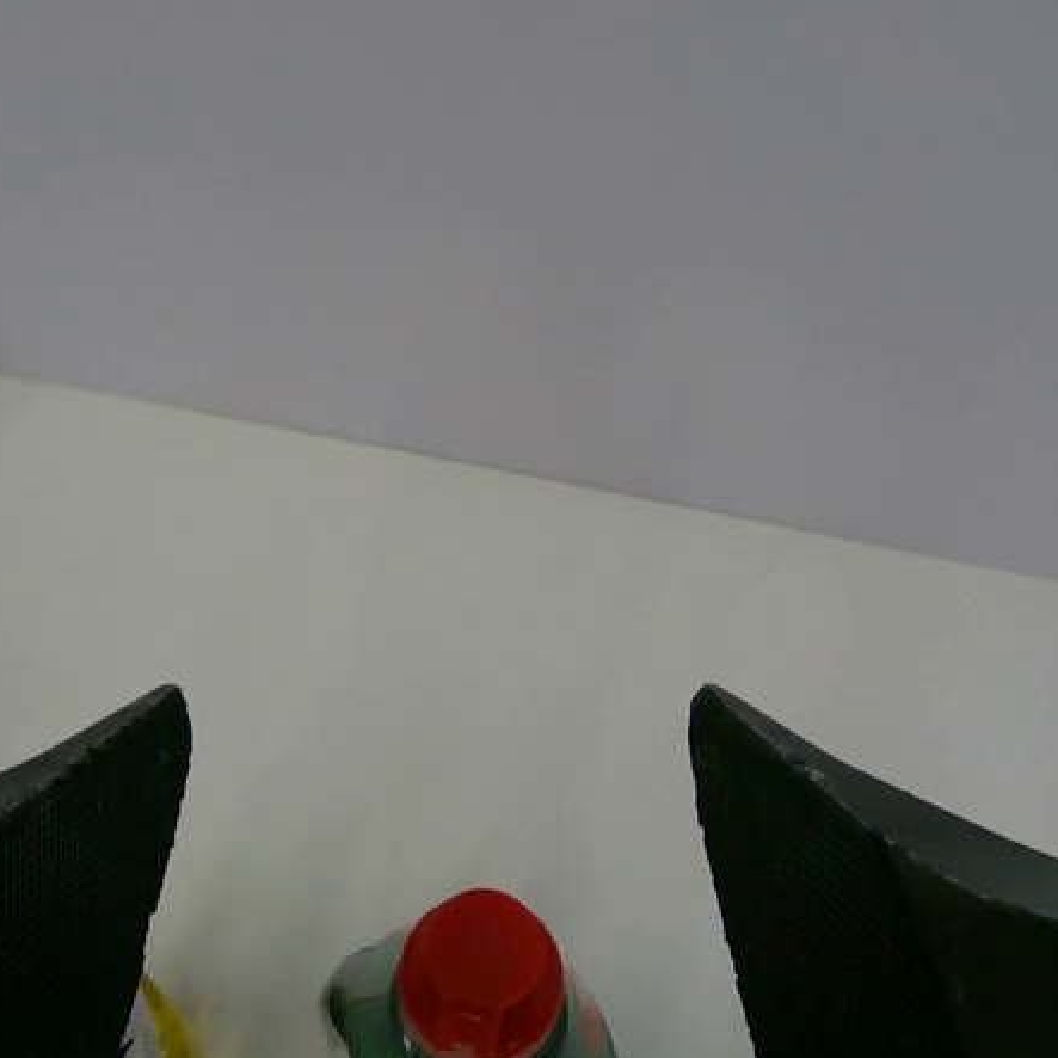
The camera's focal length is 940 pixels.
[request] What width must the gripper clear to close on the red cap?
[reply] 3.1 centimetres
